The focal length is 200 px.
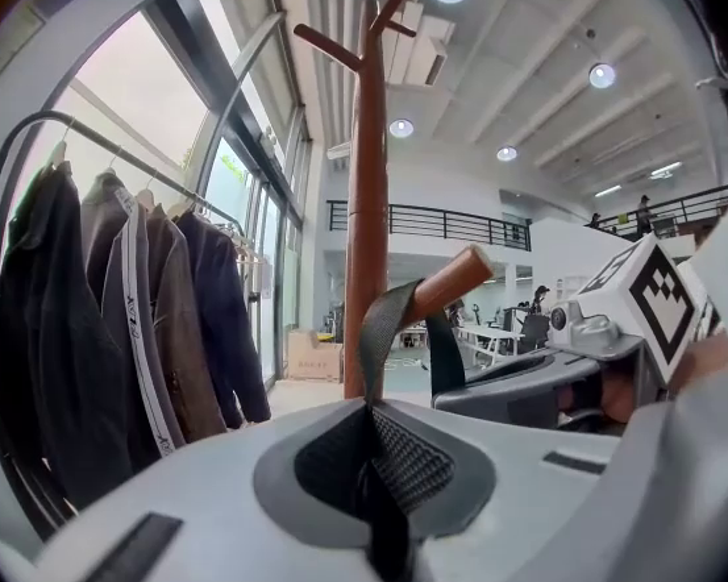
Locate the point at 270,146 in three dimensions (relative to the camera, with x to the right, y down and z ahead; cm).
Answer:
(-94.3, -148.8, 168.4)

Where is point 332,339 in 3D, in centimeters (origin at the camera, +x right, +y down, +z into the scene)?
(-53.1, 80.6, 323.2)

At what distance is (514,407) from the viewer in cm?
7.4

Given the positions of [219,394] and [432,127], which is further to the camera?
[432,127]

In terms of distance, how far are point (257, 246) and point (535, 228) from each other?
696.6 cm

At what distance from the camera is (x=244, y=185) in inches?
60.87

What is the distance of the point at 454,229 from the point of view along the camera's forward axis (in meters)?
4.715

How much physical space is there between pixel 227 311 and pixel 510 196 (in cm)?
700.0

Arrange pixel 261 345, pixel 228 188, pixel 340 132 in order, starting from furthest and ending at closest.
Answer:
1. pixel 340 132
2. pixel 261 345
3. pixel 228 188

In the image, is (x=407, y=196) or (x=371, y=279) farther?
(x=407, y=196)

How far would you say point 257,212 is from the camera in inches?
69.76

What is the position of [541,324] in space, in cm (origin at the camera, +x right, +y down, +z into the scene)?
(308.7, 54.0, 274.2)

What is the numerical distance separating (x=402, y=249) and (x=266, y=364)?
3.708 meters

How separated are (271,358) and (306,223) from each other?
247.7cm

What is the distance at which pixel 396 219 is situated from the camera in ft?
15.106

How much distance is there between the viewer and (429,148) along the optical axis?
4.646 meters

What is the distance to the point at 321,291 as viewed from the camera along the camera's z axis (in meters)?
4.048

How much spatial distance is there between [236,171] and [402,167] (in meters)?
4.399

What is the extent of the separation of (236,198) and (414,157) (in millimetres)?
4826

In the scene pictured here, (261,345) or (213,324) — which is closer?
(213,324)

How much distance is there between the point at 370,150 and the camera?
0.146 meters

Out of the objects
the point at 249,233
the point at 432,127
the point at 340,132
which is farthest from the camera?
the point at 432,127

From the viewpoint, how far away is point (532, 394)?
0.231 ft
